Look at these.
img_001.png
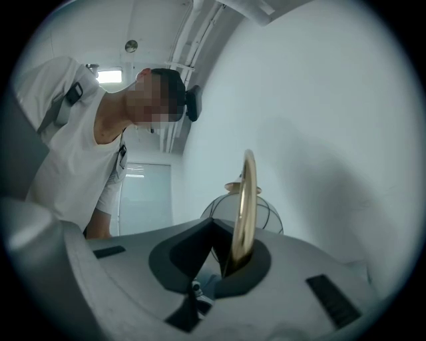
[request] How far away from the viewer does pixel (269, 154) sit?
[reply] Roughly 43.2 cm.
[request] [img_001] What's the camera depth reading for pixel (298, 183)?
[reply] Roughly 31.1 cm.
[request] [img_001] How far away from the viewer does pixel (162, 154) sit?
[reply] Roughly 265.2 cm.
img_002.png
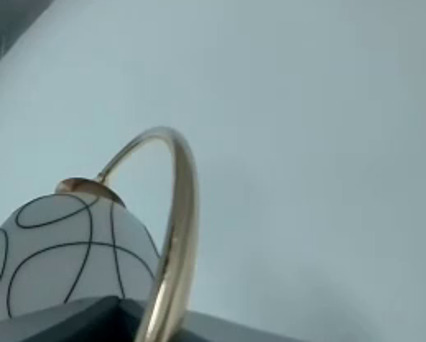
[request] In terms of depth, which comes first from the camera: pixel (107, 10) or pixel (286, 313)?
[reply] Pixel (286, 313).
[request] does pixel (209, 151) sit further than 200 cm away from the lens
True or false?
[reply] False.
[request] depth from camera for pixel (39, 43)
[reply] Roughly 106.9 cm.
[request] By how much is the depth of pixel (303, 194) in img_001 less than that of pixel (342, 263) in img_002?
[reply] 27.1 cm.
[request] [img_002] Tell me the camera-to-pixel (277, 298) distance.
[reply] Roughly 57.8 cm.
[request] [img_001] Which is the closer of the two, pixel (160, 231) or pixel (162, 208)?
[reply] Pixel (160, 231).
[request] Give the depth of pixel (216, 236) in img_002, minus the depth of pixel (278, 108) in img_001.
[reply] 27.3 cm.
